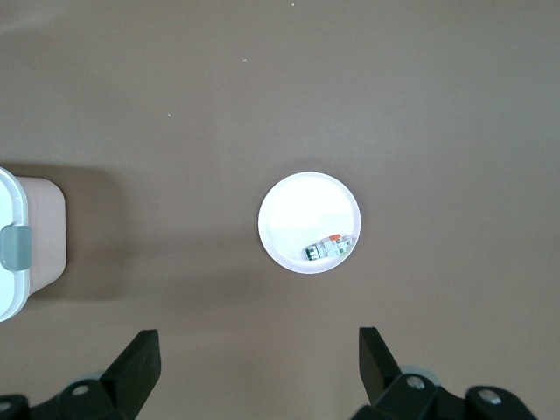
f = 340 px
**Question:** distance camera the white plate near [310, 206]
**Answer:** roughly 61.9 cm

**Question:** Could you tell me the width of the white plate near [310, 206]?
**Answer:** roughly 18.5 cm

